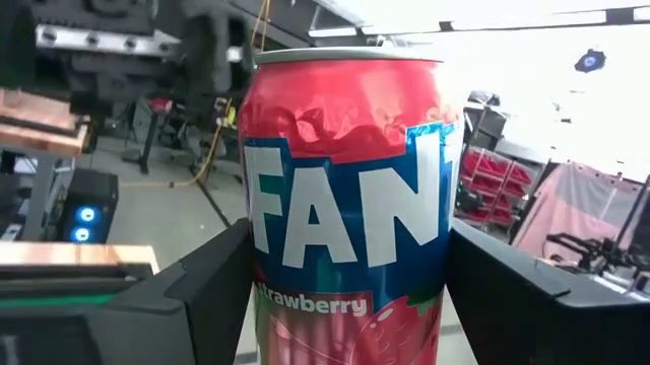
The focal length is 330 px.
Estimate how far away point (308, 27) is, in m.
4.105
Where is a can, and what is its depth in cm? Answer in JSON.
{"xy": [350, 132], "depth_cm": 7.4}
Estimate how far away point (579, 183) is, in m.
3.713
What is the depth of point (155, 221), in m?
2.962
